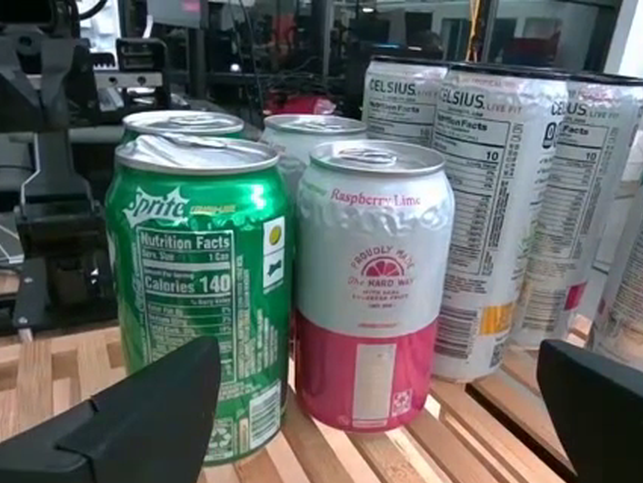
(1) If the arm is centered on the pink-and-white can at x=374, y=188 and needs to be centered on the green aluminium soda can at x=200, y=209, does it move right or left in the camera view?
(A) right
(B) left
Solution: B
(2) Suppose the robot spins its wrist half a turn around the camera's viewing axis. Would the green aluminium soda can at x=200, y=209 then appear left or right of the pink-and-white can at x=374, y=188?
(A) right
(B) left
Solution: A
